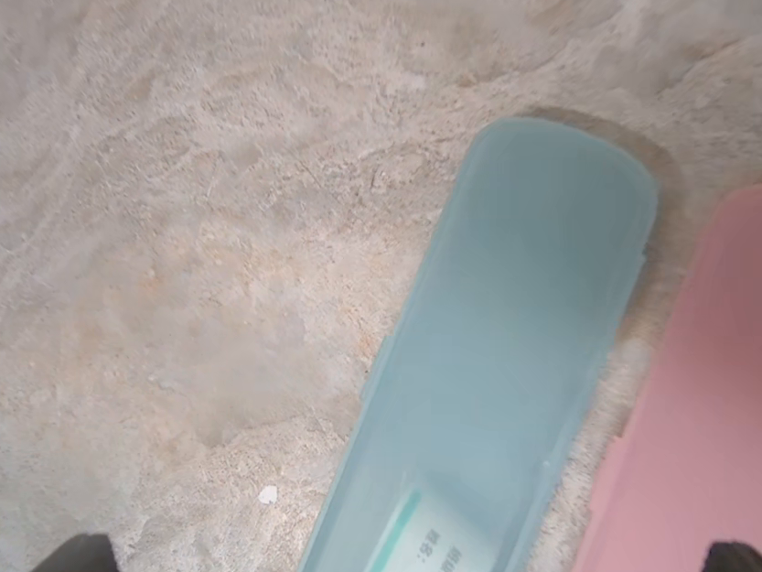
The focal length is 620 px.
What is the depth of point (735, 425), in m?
0.208
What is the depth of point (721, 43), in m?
0.236
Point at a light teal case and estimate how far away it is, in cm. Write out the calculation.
Pixel: (495, 351)
Edges: (366, 386), (561, 465)
Size in pixels = √((561 − 366)² + (465 − 386)²) = 210 px
Actual size ≈ 7.9 cm
Depth = focal length × actual size ÷ size in pixels = 620 × 7.9 ÷ 210 = 23.3 cm
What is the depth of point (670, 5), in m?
0.245
